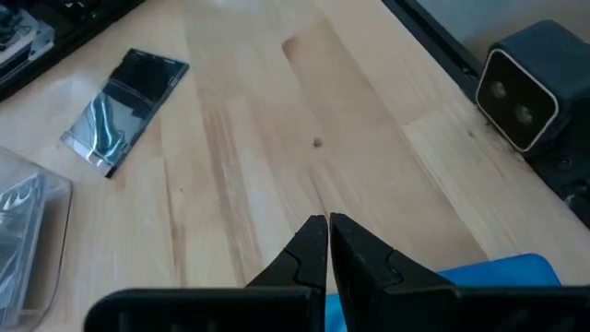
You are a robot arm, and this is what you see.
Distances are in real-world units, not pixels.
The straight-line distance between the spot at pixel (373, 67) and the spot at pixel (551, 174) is 12.8 cm.
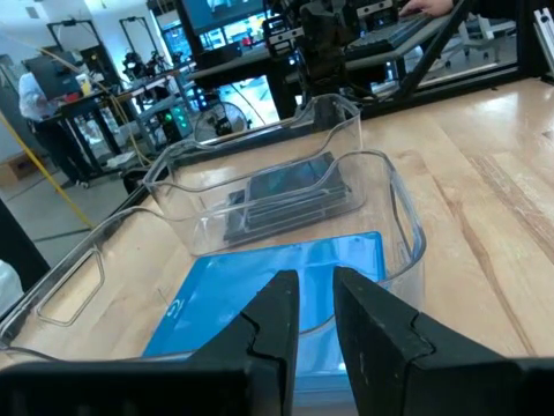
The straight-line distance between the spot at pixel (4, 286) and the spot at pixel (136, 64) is 354.1 cm.
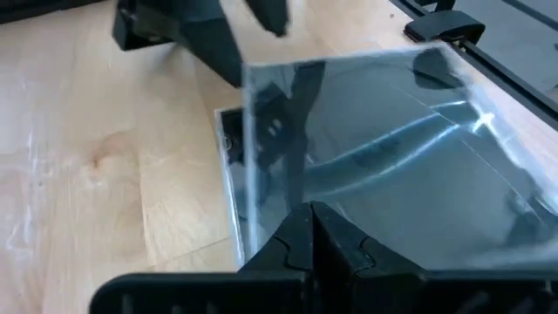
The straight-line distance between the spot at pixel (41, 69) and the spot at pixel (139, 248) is 20.7 cm.
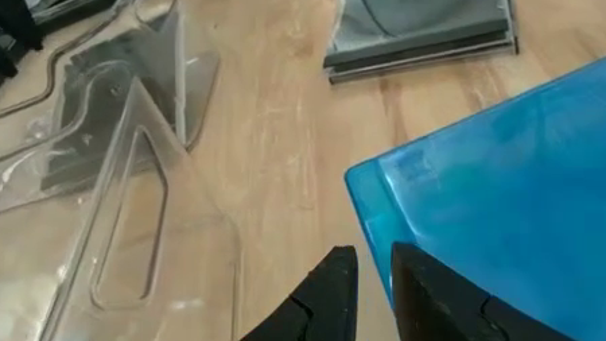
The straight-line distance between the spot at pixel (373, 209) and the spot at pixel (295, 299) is 10.8 cm.
